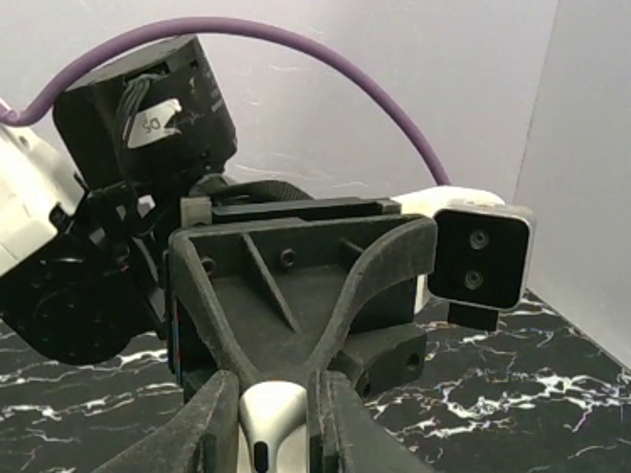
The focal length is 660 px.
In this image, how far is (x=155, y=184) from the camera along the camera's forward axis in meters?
0.291

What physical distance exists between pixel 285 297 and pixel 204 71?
0.123 metres

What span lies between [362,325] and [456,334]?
0.479m

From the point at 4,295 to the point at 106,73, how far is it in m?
0.112

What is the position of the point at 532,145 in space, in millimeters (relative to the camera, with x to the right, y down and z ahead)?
(271, -112, 845)

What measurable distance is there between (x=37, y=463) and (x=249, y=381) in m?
0.410

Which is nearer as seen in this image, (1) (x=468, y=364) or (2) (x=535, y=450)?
(2) (x=535, y=450)

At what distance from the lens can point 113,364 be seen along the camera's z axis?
623 mm

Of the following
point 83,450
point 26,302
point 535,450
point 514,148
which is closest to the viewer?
point 26,302

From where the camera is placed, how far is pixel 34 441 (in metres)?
0.520

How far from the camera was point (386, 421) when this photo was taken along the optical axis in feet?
1.880

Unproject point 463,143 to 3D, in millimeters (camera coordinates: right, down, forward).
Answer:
(180, -111, 824)

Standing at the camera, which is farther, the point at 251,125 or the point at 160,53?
the point at 251,125

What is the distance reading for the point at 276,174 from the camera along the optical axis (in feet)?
2.485

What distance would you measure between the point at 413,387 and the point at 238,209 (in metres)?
0.422

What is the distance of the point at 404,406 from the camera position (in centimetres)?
59.5

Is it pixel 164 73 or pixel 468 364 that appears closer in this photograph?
pixel 164 73

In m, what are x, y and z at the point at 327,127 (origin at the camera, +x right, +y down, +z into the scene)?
(0.013, -0.120, 0.755)

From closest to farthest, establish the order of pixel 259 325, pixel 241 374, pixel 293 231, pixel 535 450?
pixel 241 374 < pixel 259 325 < pixel 293 231 < pixel 535 450

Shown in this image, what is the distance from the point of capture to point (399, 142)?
0.794 metres

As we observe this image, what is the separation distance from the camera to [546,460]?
542 millimetres

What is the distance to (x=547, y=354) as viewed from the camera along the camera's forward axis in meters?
0.689

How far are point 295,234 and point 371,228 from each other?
0.031m
